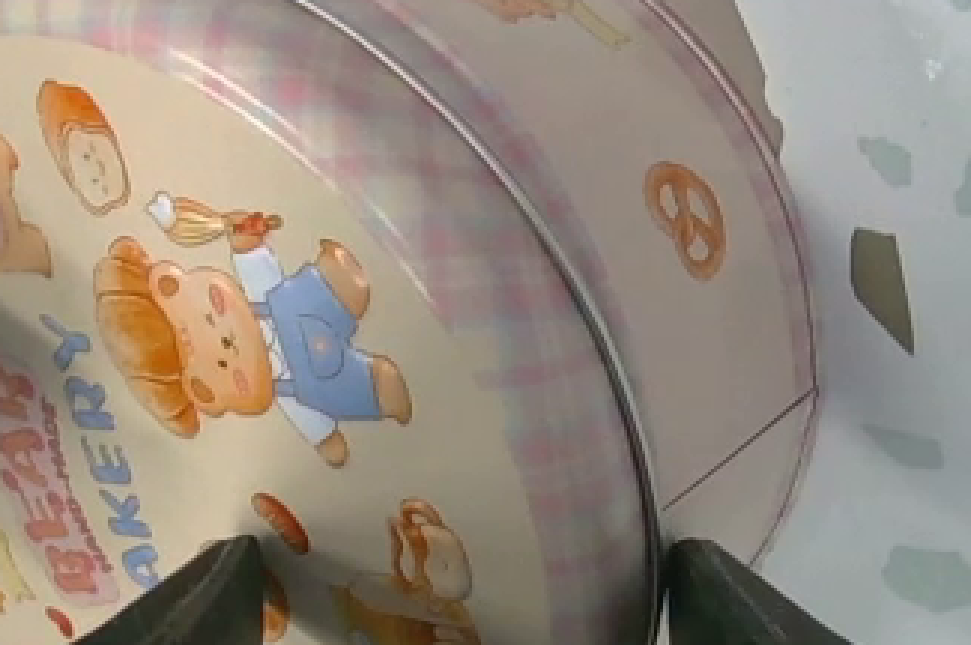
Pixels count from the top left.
Given the gripper's current pointing direction, how far ahead of the fingertips is the round lid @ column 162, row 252?
=> 1.8 centimetres
Based on this wrist cam shot, is the round lid left of where the TCP is now?
Options: No | Yes
=> Yes
